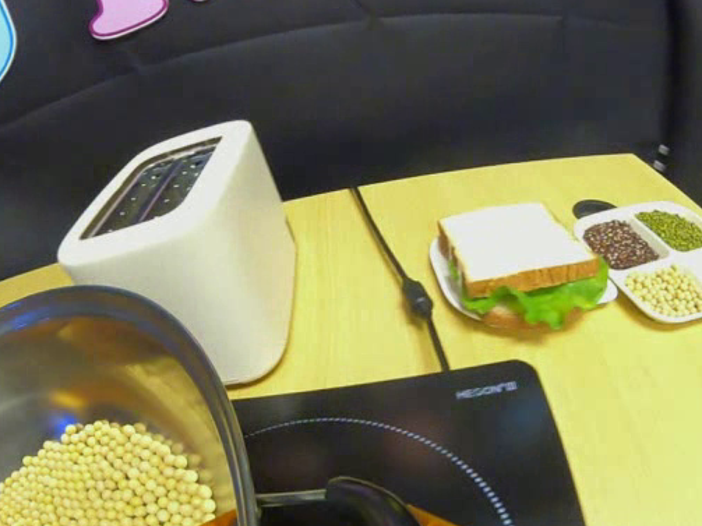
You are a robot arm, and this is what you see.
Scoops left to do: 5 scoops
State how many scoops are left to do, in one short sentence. There are 5 scoops left to do.
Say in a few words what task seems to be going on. Handling a pot of beans
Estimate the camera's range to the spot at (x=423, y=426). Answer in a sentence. The z-distance from the camera to the spot at (x=423, y=426) is 21.9 centimetres.
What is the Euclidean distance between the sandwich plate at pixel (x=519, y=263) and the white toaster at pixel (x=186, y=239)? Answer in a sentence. Taking depth into account, the sandwich plate at pixel (x=519, y=263) and the white toaster at pixel (x=186, y=239) are 22.7 centimetres apart.
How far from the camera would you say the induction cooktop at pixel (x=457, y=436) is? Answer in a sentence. The scene depth at the induction cooktop at pixel (x=457, y=436) is 20.9 centimetres.
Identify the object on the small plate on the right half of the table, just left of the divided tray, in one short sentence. It is a sandwich with lettuce.
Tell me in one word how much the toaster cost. Unknown
